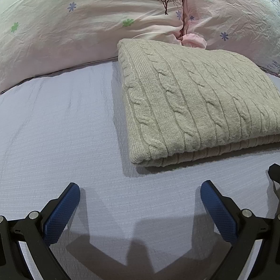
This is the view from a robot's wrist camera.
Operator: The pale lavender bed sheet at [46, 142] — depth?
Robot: about 14.1 centimeters
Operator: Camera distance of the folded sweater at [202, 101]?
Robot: about 11.1 centimeters
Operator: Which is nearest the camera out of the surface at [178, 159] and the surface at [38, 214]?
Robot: the surface at [38, 214]
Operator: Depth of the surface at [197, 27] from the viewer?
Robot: about 25.2 centimeters
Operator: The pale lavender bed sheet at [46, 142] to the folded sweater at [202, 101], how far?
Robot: about 16.3 centimeters
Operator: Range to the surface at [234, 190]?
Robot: about 11.9 centimeters
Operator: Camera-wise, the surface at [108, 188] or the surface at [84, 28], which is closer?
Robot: the surface at [108, 188]
